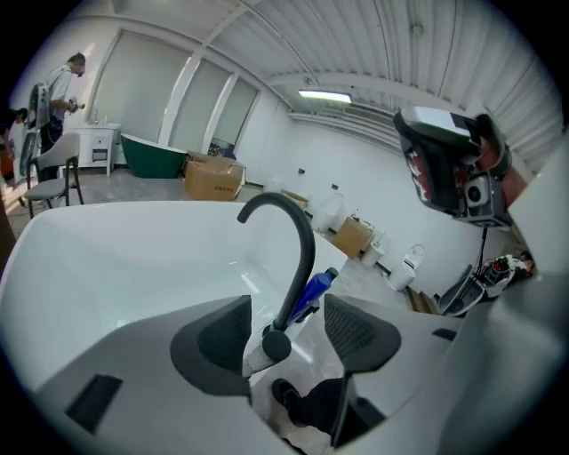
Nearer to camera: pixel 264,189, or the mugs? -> I don't see any mugs in this image.
how much deeper in the frame is pixel 285,140 than the black pipe at 302,239 -> 3.87 metres
What's the distance to pixel 257,269 from the camera position? -> 1.07 metres
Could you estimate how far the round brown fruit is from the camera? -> I can't spot any round brown fruit.
